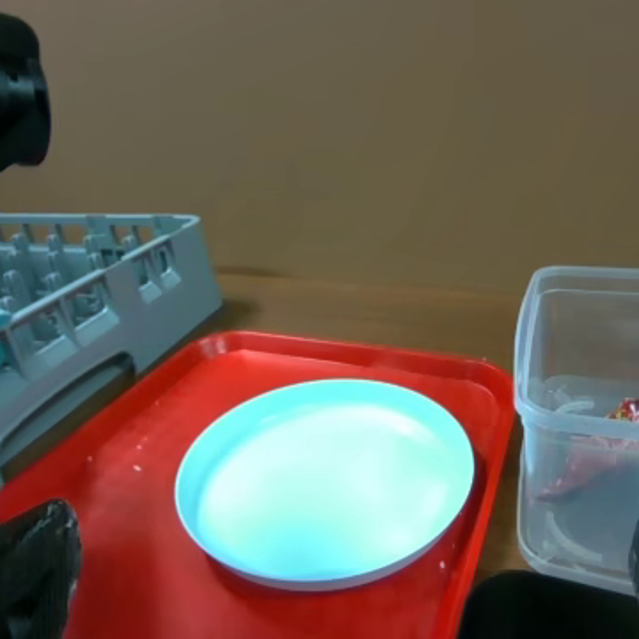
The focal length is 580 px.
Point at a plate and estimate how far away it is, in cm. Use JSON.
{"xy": [327, 473], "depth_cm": 37.6}
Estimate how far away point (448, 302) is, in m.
0.608
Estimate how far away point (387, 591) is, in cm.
29.4
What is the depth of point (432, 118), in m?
0.570
